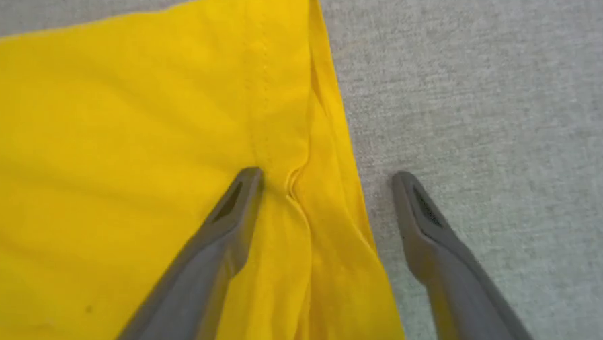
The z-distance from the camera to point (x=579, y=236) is 9.3 cm.
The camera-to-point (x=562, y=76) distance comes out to 9.5 cm.
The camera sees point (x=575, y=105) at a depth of 9.4 cm.
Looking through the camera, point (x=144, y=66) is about 10.6 cm away.
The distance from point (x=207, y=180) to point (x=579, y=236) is 11.1 cm.
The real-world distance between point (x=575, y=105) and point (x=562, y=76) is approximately 0.9 cm.
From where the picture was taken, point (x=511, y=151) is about 9.5 cm away.
